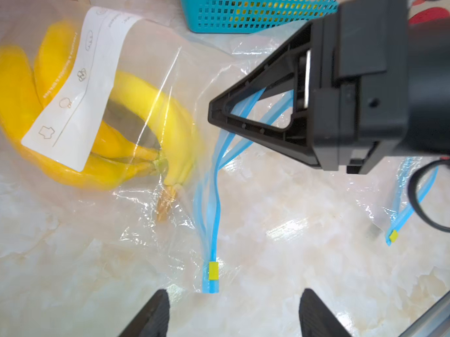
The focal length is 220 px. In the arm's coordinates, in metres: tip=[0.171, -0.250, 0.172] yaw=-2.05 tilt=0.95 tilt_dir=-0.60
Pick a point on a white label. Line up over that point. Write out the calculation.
White label: at (60, 135)
Spot straight below the gripper: (211, 296)
Error right in the image ~ -0.130 m
Error up in the image ~ 0.104 m
Image right, in the arm's axes = (cos(yaw), sin(yaw)) = (cos(-2.05), sin(-2.05)) = (-0.461, -0.887)
Image up, in the arm's axes = (-sin(yaw), cos(yaw)) = (0.887, -0.461)
Move = error right * image right + error up * image up = -0.130 * (-0.461, -0.887) + 0.104 * (0.887, -0.461) = (0.152, 0.067) m
New position = tip + move = (0.171, -0.250) + (0.152, 0.067) = (0.323, -0.183) m
Length of the move = sqrt(0.152**2 + 0.067**2) = 0.166 m
Lined up to begin with (within 0.02 m)? 0.166 >= 0.02, so no
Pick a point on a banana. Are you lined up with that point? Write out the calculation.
Banana: at (18, 108)
Spot straight below the gripper: (211, 296)
Error right in the image ~ -0.172 m
Error up in the image ~ 0.130 m
Image right, in the arm's axes = (cos(yaw), sin(yaw)) = (cos(-2.05), sin(-2.05)) = (-0.461, -0.887)
Image up, in the arm's axes = (-sin(yaw), cos(yaw)) = (0.887, -0.461)
Move = error right * image right + error up * image up = -0.172 * (-0.461, -0.887) + 0.130 * (0.887, -0.461) = (0.195, 0.093) m
New position = tip + move = (0.171, -0.250) + (0.195, 0.093) = (0.366, -0.157) m
Length of the move = sqrt(0.195**2 + 0.093**2) = 0.216 m
Lined up (within 0.02 m)? 0.216 >= 0.02, so no
